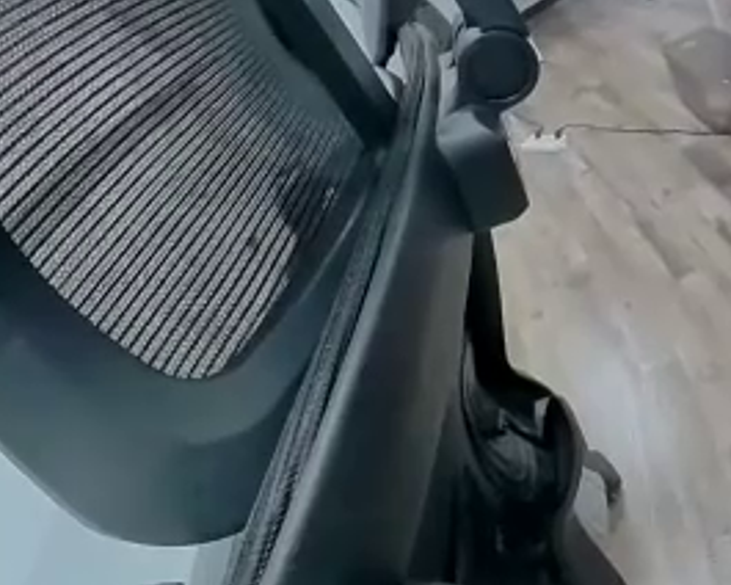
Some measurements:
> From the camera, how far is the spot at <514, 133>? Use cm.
211.1
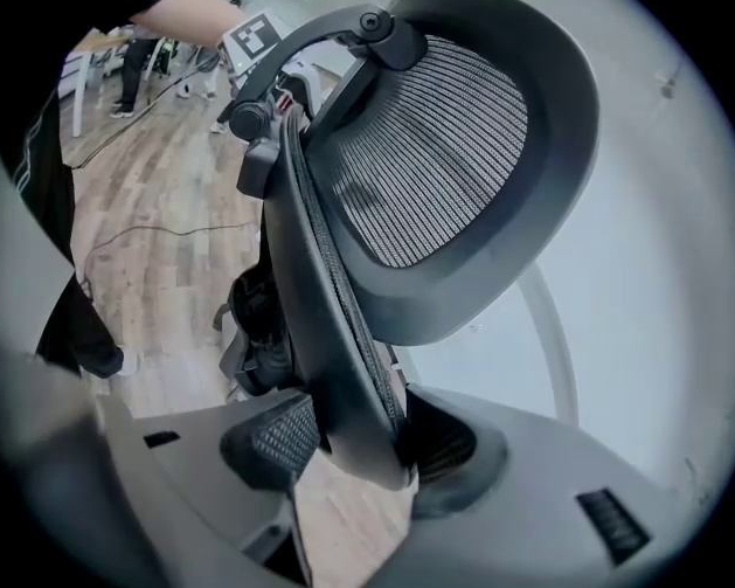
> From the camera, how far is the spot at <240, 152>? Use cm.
132.7
